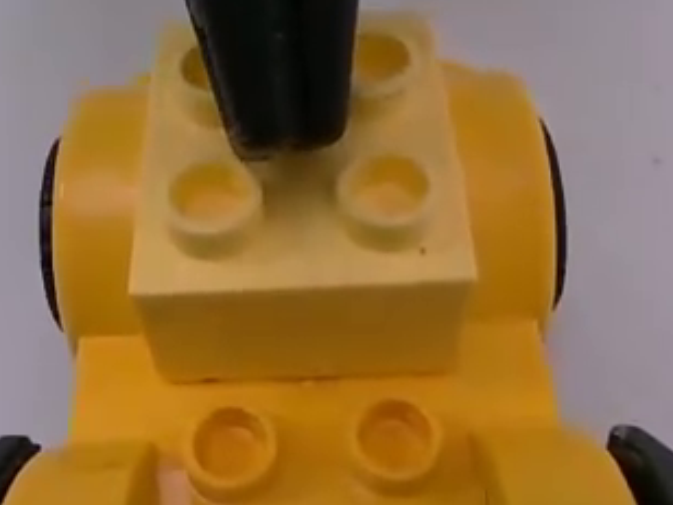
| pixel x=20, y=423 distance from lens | 11.5 cm. |
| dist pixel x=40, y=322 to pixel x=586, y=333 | 7.7 cm. |
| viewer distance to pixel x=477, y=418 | 9.0 cm. |
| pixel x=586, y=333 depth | 12.2 cm. |
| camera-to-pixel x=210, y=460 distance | 8.6 cm. |
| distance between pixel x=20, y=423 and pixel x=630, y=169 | 9.8 cm. |
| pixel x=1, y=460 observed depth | 8.6 cm. |
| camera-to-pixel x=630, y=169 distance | 13.7 cm. |
